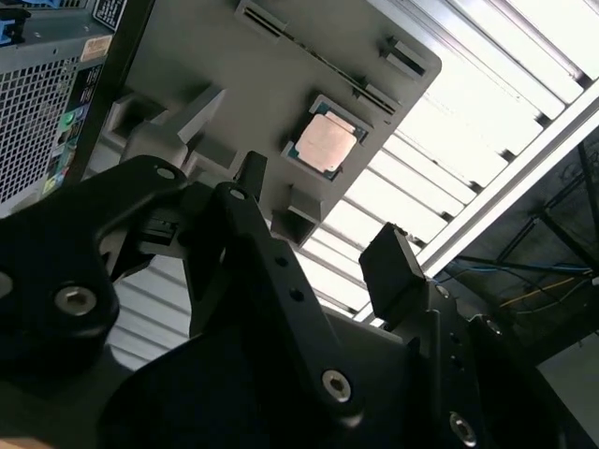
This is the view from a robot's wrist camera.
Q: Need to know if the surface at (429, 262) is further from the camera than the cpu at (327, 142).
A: Yep
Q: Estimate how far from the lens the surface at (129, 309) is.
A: 45.7 cm
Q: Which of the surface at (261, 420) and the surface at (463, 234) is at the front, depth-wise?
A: The surface at (261, 420)
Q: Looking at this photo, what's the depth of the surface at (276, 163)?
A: 34.5 cm
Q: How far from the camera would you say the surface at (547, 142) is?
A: 33.2 cm
